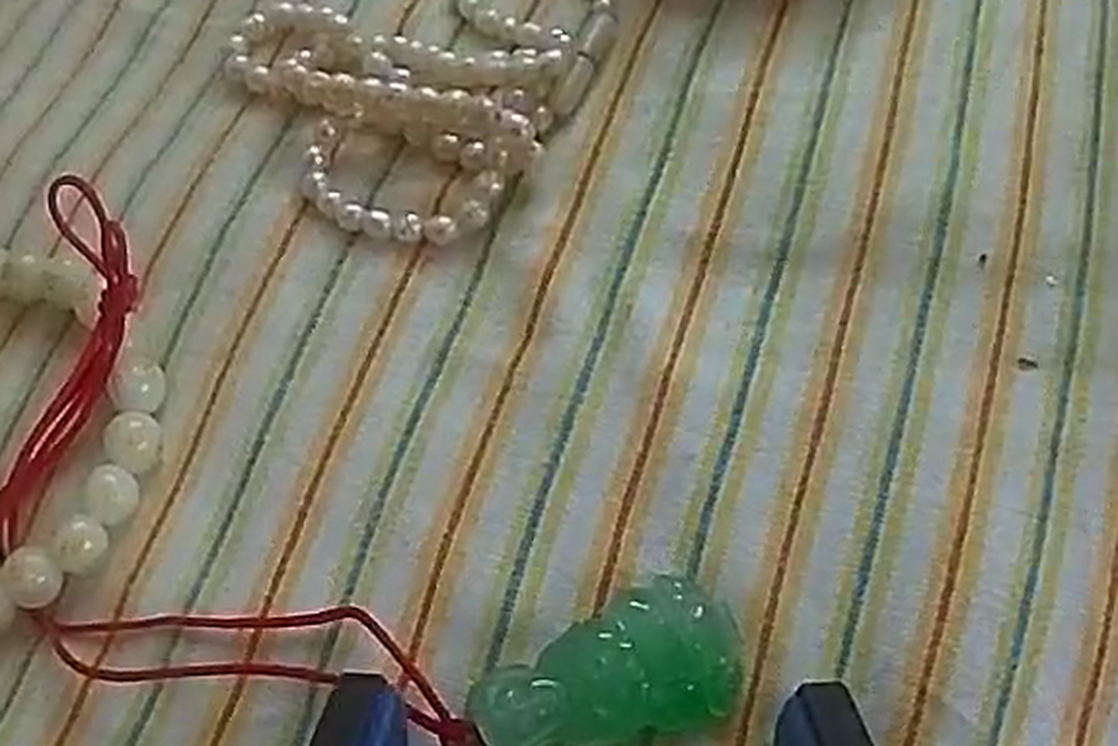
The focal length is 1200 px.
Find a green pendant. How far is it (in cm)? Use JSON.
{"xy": [610, 678], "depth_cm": 12.4}
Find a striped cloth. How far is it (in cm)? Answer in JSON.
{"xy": [951, 406], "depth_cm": 13.4}
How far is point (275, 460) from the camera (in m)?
0.144
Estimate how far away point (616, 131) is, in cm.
15.9
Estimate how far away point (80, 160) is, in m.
0.172
